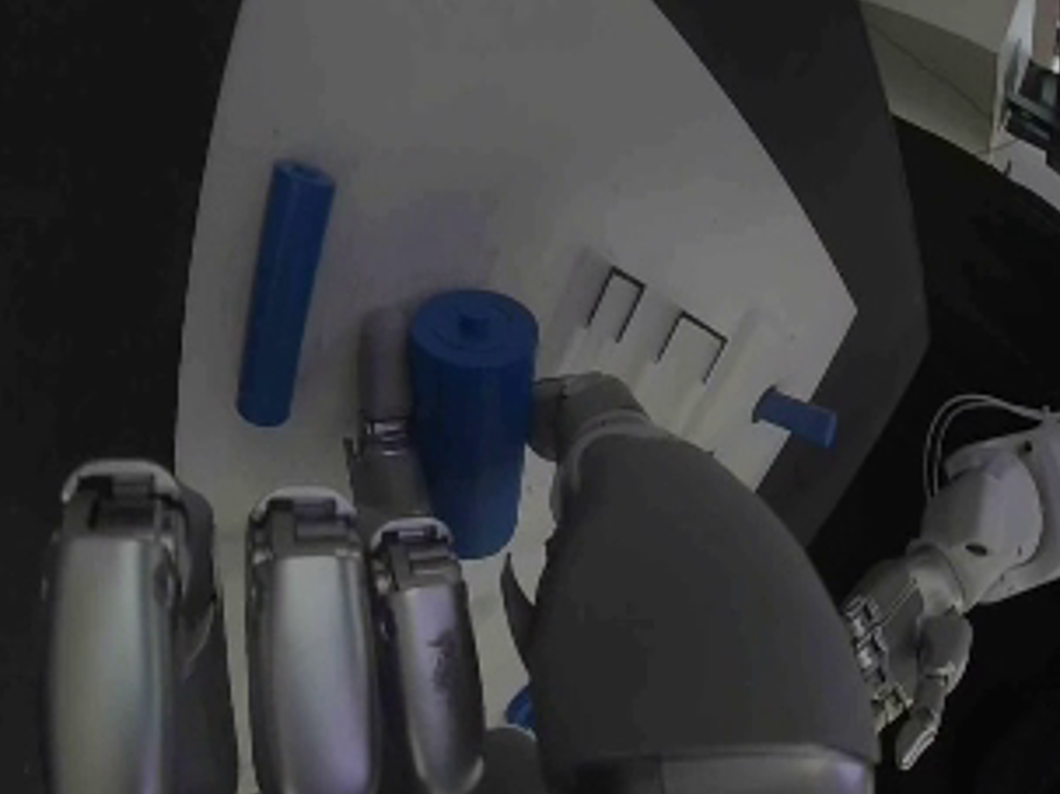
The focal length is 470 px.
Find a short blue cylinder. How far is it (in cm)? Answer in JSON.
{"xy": [470, 414], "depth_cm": 11.4}
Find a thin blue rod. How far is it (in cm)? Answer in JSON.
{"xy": [281, 285], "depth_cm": 9.6}
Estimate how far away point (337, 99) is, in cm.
9.4
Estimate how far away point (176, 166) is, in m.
0.083
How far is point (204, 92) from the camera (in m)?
0.078
